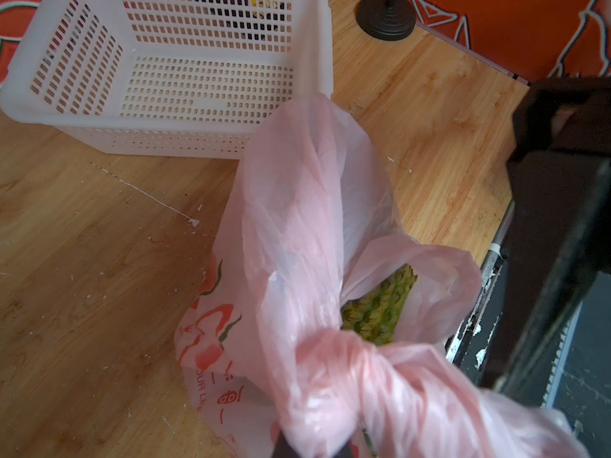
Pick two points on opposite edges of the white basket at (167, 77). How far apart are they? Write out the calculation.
Real size: about 35.2 cm
Opposite edges: (6, 79), (332, 79)
Apparent size = 332 - 6 = 326 px
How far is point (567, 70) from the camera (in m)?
0.52
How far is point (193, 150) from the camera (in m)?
0.36
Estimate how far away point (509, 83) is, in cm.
50.2
